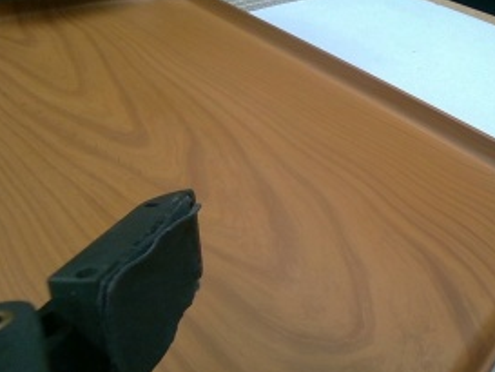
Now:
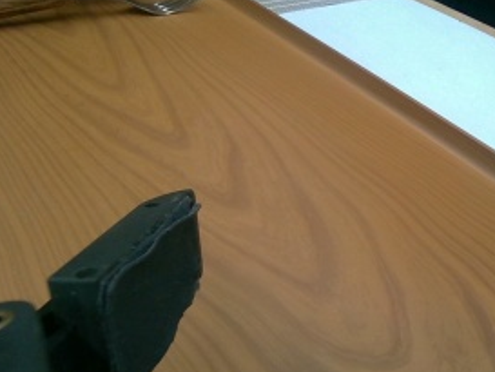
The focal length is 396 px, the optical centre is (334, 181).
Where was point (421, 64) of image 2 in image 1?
[395, 48]
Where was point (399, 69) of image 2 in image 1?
[372, 55]
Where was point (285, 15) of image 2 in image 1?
[256, 12]
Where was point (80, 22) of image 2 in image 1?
[43, 34]
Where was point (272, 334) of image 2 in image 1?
[225, 324]
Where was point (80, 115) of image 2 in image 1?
[37, 122]
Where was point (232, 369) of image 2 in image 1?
[180, 361]
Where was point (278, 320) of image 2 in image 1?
[231, 309]
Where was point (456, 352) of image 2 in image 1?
[422, 330]
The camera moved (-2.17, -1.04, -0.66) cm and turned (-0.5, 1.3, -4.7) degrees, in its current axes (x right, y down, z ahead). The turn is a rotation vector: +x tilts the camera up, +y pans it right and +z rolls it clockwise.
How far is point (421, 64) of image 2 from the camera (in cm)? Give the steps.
Match in image 1: (395, 48)
Lens distortion: small
Corrected for the turn = (395, 48) rotated by (0.5, -1.3, 4.7) degrees = (397, 50)
Shift in x = 397 − 421 = -24 px
Pixels from centre = 397 − 334 = 63 px
Depth = (focal length × move right − pixels from centre × move ahead) ÷ shift = (396 × (-2.17) − 63 × (-0.66)) ÷ (-24) = (-859.32 − (-41.58)) ÷ (-24) = -817.74 ÷ (-24) = 34.1 cm
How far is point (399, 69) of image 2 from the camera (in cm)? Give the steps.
Match in image 1: (372, 55)
Lens distortion: small
Corrected for the turn = (372, 55) rotated by (0.5, -1.3, 4.7) degrees = (373, 55)
Shift in x = 373 − 399 = -26 px
Pixels from centre = 373 − 334 = 39 px
Depth = (focal length × move right − pixels from centre × move ahead) ÷ shift = (396 × (-2.17) − 39 × (-0.66)) ÷ (-26) = (-859.32 − (-25.74)) ÷ (-26) = -833.58 ÷ (-26) = 32.1 cm
